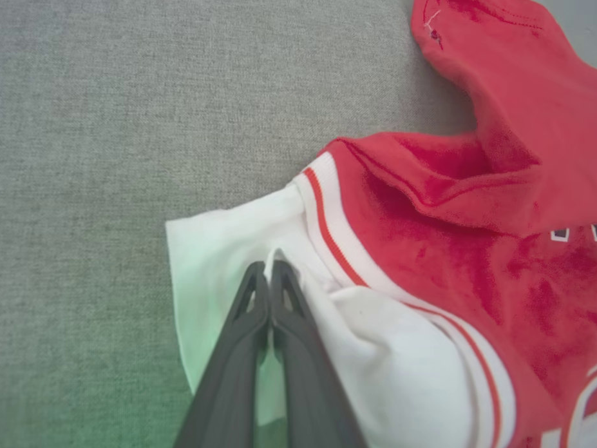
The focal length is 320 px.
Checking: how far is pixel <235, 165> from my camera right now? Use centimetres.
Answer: 12.8 centimetres
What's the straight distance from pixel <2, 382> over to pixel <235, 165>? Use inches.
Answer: 4.2 inches
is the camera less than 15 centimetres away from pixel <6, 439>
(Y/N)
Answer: Y
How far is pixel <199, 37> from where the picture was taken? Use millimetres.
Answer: 150 millimetres
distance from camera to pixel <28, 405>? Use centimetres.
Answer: 8.4 centimetres
